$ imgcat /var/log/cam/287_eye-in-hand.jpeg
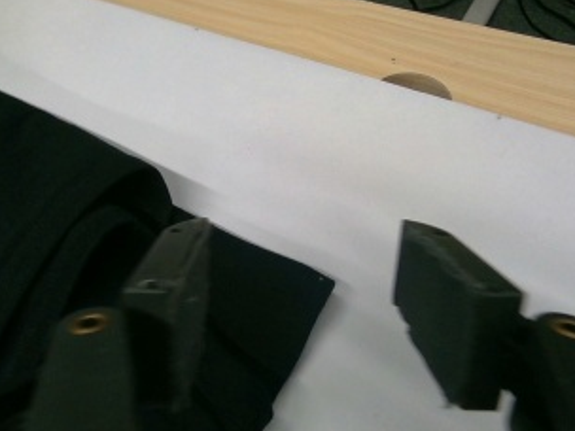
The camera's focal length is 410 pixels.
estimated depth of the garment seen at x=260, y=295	17 centimetres
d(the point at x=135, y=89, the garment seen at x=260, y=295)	17 centimetres
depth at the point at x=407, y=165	21 centimetres
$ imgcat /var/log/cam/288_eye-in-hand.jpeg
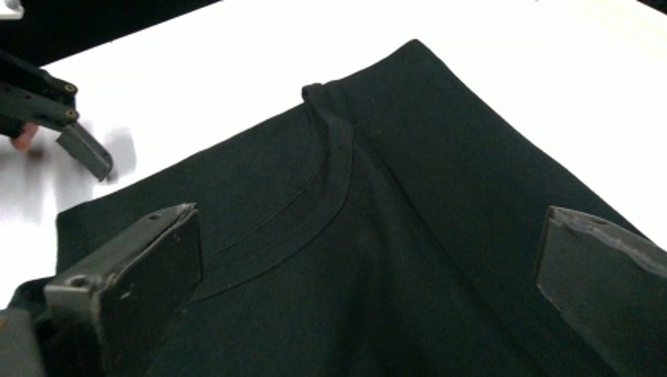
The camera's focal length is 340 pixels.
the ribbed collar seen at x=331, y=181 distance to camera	23 centimetres
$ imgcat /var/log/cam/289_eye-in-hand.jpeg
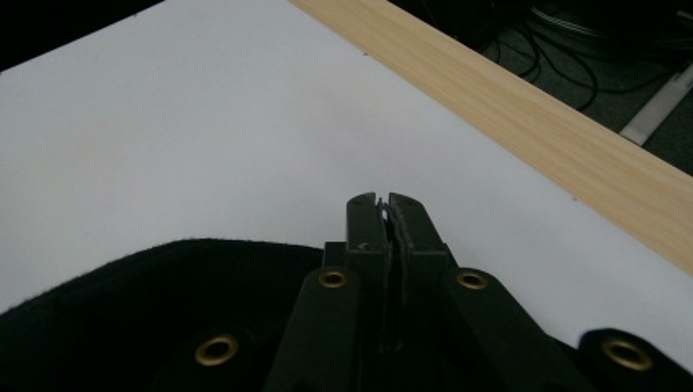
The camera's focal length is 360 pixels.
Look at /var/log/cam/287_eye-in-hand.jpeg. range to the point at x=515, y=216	19 centimetres
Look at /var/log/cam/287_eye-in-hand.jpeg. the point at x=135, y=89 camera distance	26 centimetres
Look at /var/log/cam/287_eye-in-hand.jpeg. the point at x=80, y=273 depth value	17 centimetres
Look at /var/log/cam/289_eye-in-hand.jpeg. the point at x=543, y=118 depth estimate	29 centimetres
